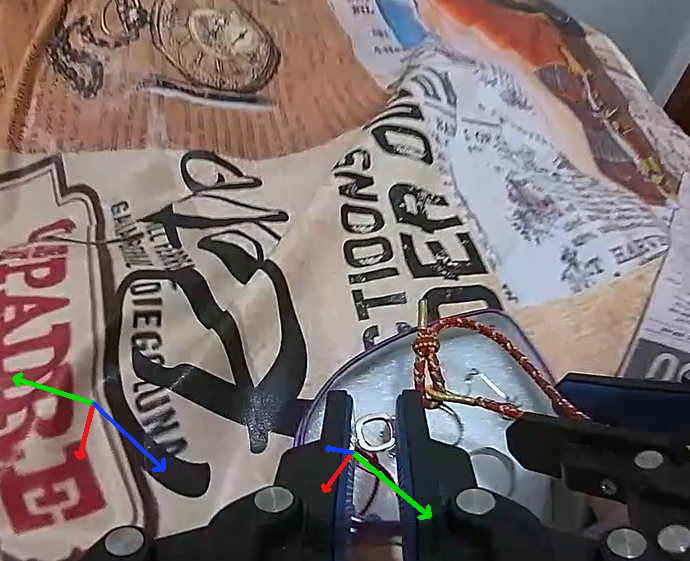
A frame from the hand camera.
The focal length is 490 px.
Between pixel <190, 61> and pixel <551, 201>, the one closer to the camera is pixel <551, 201>.
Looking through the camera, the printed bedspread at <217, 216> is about 262 millimetres away.
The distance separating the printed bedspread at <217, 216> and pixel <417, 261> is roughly 113 millimetres.
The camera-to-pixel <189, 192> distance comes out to 319 millimetres.
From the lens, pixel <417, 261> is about 227 millimetres away.
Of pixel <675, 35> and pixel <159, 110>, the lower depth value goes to pixel <159, 110>.
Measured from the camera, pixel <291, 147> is 372 millimetres away.
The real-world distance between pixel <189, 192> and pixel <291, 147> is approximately 94 millimetres.
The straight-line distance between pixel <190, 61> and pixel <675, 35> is 2109 millimetres.
